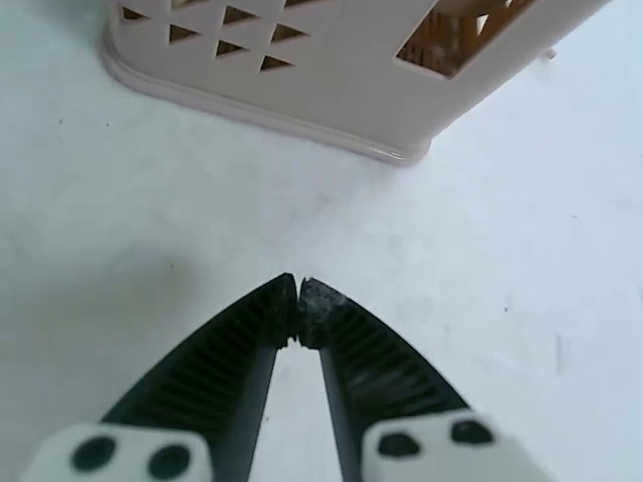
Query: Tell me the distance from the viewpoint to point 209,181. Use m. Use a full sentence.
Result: Point 209,181 appears at a camera distance of 0.18 m.
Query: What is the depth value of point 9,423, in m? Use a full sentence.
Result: The estimated depth of point 9,423 from the camera is 0.14 m.
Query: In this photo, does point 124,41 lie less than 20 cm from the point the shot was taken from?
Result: Yes.
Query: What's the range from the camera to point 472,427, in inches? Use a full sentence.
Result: The camera sees point 472,427 at a depth of 3 in.
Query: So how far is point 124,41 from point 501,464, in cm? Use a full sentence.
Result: distance from point 124,41 to point 501,464 is roughly 17 cm
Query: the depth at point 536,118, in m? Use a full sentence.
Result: Point 536,118 is at a depth of 0.27 m.
